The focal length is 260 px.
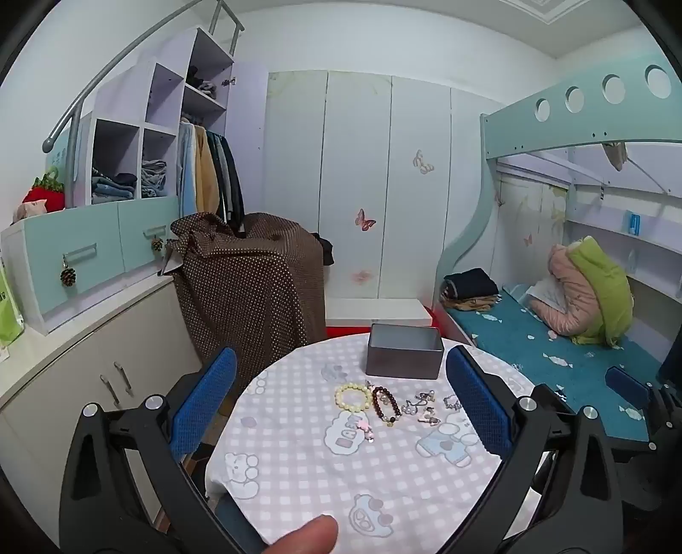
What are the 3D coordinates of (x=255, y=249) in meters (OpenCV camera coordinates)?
(-0.290, -0.085, 0.844)

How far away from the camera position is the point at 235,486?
22.5 cm

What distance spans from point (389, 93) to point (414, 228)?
0.873m

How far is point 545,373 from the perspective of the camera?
0.777 meters

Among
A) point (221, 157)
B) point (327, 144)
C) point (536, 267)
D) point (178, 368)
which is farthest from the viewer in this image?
point (536, 267)

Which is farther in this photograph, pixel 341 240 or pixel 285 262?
pixel 341 240

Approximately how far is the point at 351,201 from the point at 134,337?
4.283ft

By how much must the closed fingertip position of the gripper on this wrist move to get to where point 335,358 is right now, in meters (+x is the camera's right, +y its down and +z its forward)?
(-0.013, 0.141, 0.402)

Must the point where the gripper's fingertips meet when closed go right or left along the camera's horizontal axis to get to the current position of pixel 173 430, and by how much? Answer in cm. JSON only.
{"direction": "left", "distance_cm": 5.0}

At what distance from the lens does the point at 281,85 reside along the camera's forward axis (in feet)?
4.200

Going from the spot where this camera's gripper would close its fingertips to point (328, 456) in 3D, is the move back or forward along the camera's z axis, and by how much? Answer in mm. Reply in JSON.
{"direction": "forward", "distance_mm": 164}

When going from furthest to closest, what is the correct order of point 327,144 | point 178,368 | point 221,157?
point 327,144 > point 221,157 > point 178,368

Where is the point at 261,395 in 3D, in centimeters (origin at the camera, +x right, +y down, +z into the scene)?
(-13.9, 21.1, 40.8)

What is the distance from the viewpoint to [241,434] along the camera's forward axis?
316 mm

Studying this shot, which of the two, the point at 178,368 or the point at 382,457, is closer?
the point at 382,457

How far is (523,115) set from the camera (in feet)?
2.932

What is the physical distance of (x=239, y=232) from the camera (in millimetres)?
1378

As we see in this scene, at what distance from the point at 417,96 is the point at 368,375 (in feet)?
5.272

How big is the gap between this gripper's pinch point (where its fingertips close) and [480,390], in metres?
0.073

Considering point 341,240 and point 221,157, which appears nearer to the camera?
point 221,157

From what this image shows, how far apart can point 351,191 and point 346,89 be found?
2.177 ft

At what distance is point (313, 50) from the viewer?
47.62 inches

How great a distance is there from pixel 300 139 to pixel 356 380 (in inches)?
54.94

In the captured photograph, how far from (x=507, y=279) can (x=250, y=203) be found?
5.940ft

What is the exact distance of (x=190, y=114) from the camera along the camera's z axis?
3.695 feet

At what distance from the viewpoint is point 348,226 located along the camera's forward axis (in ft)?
5.113

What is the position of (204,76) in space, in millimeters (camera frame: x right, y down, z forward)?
(-882, -1279, 1148)
